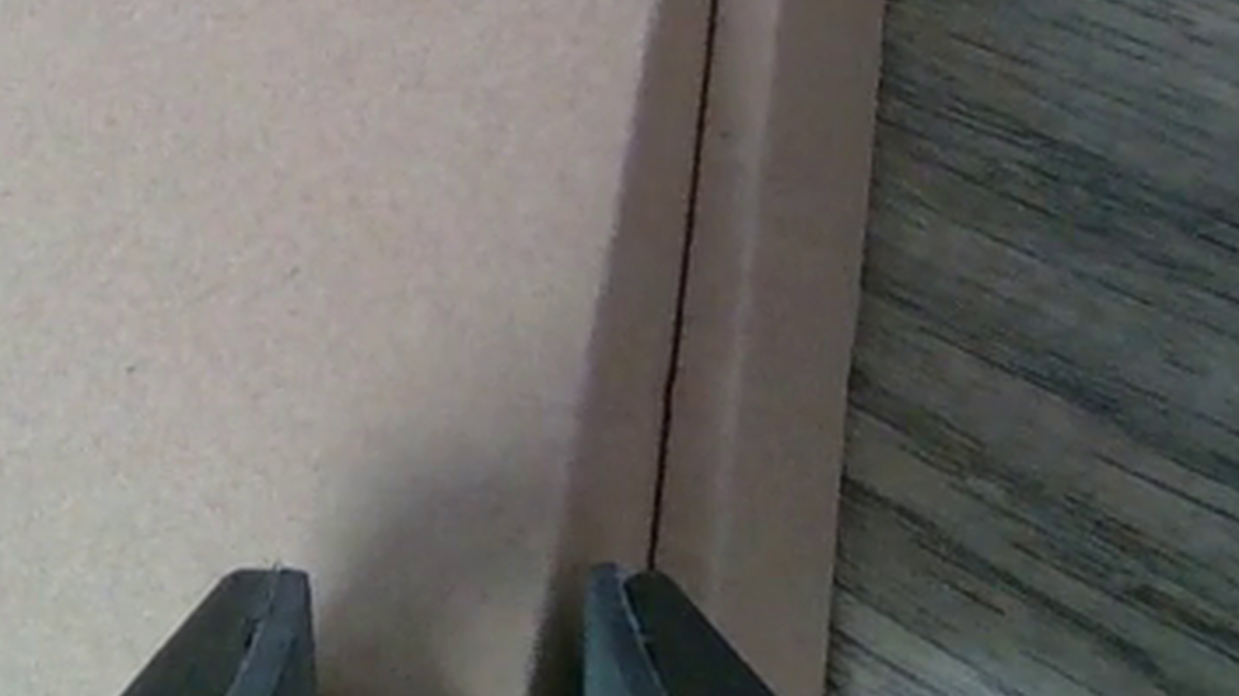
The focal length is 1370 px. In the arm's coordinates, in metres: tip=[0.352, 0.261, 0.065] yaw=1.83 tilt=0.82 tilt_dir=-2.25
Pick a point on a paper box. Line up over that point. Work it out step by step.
Paper box: pixel (187, 36)
Where the gripper would land: (446, 649)
Error right in the picture ≈ -0.030 m
Error up in the picture ≈ 0.049 m
Picture right, in the arm's axes = (cos(yaw), sin(yaw)) = (cos(1.83), sin(1.83)) = (-0.256, 0.967)
Picture up, in the arm's axes = (-sin(yaw), cos(yaw)) = (-0.967, -0.256)
Move = error right * picture right + error up * picture up = -0.030 * (-0.256, 0.967) + 0.049 * (-0.967, -0.256) = (-0.040, -0.042) m
Target = tip + move = (0.352, 0.261) + (-0.040, -0.042) = (0.312, 0.219) m
Length of the move = sqrt((-0.040)^2 + (-0.042)^2) = 0.058 m
Lined up before the move (within 0.02 m)? 0.058 >= 0.02, so no
